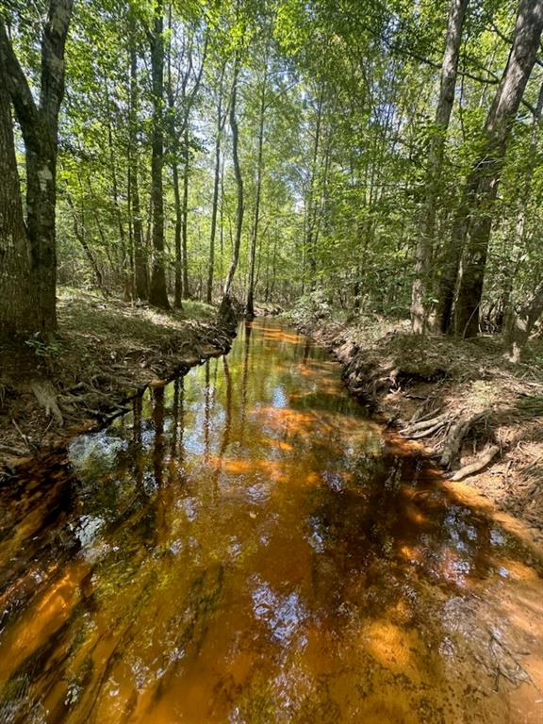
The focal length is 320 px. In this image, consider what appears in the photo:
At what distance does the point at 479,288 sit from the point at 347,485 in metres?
6.39

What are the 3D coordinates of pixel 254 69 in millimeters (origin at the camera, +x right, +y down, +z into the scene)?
(-843, -14156, 15555)

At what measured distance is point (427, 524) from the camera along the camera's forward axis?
12.0ft

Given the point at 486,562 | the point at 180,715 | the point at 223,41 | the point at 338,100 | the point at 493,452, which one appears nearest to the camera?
the point at 180,715

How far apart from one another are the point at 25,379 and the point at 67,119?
7897 mm

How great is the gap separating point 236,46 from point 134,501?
49.7 feet

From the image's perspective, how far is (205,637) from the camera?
2355 millimetres

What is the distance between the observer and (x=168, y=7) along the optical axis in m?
11.6

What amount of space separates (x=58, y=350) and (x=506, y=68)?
11137mm

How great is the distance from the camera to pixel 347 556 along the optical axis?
3.17 metres

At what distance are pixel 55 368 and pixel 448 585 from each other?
5.97 m

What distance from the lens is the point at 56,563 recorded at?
2842mm

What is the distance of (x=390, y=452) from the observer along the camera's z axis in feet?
17.4

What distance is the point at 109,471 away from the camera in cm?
420

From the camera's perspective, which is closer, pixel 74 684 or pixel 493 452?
pixel 74 684

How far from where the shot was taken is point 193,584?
2766 mm

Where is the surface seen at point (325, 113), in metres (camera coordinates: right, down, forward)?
(2.95, -13.53, 17.52)

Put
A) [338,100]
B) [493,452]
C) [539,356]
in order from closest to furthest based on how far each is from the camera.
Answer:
[493,452] < [539,356] < [338,100]

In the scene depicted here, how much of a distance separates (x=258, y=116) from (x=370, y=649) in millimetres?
21905

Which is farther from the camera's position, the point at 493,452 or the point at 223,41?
the point at 223,41

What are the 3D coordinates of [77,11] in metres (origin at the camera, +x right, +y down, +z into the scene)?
(-4.42, -8.00, 7.34)

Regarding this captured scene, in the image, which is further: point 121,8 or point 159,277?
point 159,277

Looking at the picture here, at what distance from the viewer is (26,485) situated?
12.1ft
